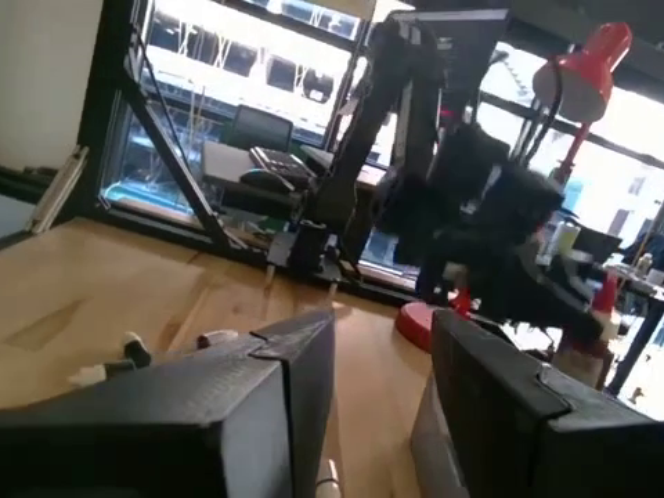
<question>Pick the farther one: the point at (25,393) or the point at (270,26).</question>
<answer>point at (270,26)</answer>
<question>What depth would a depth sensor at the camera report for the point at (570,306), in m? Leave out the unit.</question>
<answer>0.30</answer>
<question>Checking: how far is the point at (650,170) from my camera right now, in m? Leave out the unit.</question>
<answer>3.66</answer>
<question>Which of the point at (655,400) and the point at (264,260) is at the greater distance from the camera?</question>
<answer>point at (655,400)</answer>
